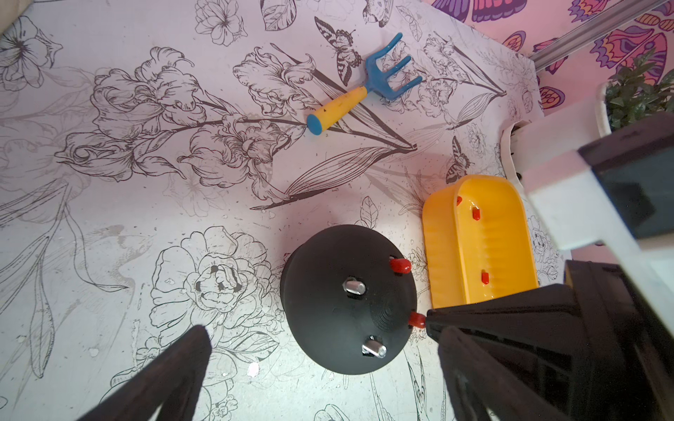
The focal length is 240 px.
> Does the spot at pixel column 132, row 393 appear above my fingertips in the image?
no
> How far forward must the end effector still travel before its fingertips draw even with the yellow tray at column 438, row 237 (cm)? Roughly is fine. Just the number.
21
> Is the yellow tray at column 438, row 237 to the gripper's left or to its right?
right
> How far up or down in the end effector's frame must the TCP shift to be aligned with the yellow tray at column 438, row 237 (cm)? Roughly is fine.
down: 9
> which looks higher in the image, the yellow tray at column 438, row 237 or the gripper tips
the yellow tray at column 438, row 237
